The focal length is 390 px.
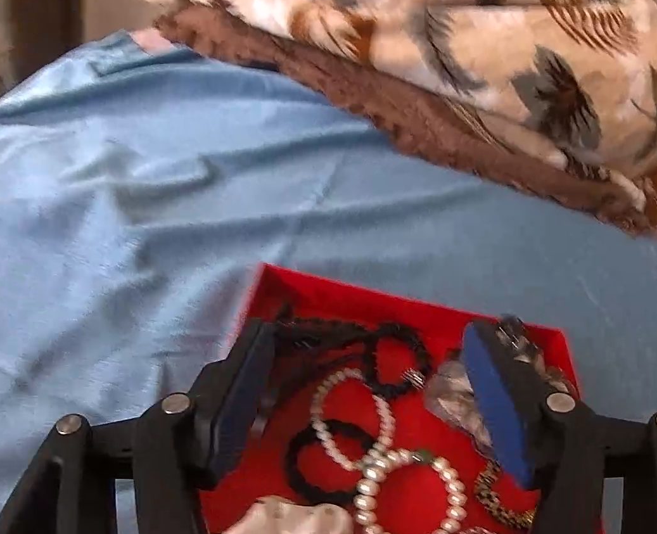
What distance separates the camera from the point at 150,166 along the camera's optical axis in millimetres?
336

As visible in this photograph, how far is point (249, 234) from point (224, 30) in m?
0.367

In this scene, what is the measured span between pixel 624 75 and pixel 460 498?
0.486 metres

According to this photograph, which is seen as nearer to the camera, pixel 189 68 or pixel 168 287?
pixel 168 287

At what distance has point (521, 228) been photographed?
1.306ft

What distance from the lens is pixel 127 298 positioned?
0.241m

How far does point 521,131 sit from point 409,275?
25.2cm

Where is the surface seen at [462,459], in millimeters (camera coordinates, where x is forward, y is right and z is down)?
(208, 78, 120)

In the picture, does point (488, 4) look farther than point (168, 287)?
Yes

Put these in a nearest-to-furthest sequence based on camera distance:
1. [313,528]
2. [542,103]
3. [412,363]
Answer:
[313,528] → [412,363] → [542,103]

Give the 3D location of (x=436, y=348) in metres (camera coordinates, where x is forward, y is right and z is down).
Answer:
(0.263, 0.074, 0.059)

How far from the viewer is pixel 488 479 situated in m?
0.197

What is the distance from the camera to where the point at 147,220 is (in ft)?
0.914

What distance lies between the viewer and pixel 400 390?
0.762 feet

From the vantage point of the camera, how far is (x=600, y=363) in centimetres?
28.3

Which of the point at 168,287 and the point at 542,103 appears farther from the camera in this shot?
the point at 542,103

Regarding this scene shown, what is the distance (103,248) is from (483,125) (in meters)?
0.425

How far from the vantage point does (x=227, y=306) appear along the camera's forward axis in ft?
0.850

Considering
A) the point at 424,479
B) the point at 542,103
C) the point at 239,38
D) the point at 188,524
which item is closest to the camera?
the point at 188,524

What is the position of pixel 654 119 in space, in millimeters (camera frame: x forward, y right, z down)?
(344, 418, -181)

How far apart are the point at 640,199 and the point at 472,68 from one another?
0.334 meters

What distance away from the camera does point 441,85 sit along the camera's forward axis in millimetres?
396

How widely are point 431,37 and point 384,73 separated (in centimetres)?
7.6
